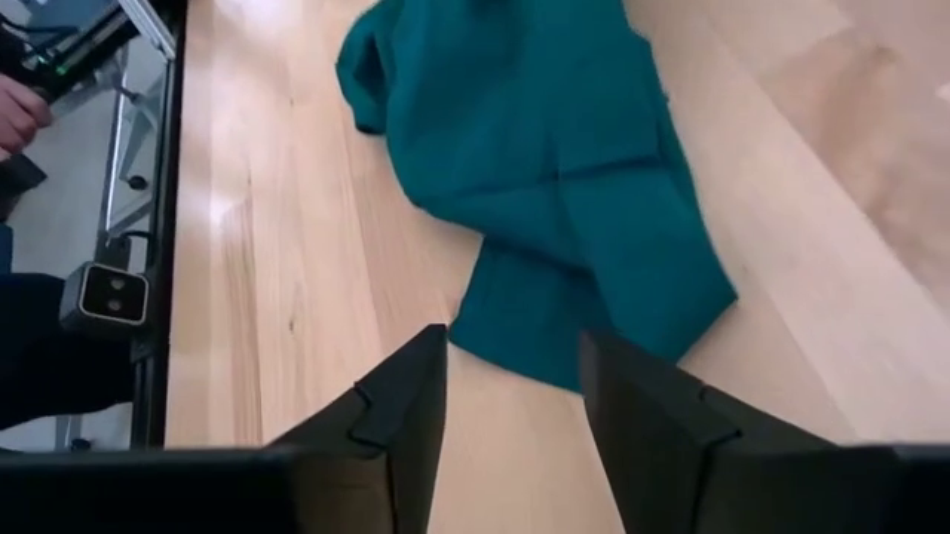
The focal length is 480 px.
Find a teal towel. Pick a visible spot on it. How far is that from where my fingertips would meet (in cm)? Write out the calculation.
Where the fingertips would meet: at (521, 347), depth ≈ 10.9 cm
Teal towel: at (536, 146), depth ≈ 25.4 cm
Forward = object depth − fingertip depth = 25.4 − 10.9 = 14.5 cm
Right of the fingertips ≈ 2.2 cm
Down from the fingertips ≈ -8.1 cm
Total distance = √(forward² + right² + down²) = √(14.5² + 2.2² + (-8.1)²) = 16.8 cm
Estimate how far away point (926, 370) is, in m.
0.17
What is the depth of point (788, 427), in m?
0.07
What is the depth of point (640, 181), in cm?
22.9
